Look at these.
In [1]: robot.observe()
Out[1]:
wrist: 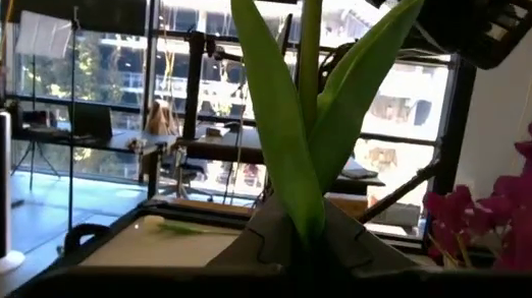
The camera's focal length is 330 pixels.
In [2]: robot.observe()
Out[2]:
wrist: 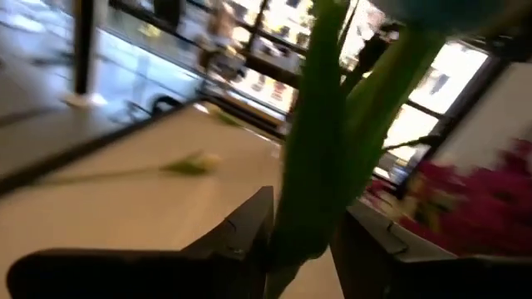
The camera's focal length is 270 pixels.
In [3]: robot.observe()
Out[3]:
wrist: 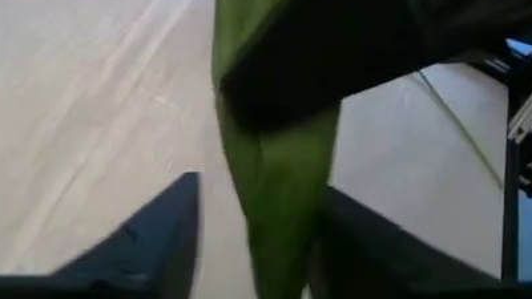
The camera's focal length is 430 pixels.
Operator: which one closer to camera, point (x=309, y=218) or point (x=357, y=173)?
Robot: point (x=309, y=218)
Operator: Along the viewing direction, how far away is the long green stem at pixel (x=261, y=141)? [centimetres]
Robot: 9.3
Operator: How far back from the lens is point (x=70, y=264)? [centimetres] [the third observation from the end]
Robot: 58.9
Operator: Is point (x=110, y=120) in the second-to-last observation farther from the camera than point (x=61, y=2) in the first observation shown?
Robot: Nope.
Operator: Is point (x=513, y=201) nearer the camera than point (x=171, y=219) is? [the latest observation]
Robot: Nope.
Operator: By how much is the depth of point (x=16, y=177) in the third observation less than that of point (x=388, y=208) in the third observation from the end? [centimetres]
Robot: 41.7
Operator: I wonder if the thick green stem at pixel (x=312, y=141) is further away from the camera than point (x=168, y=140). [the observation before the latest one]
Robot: Nope.
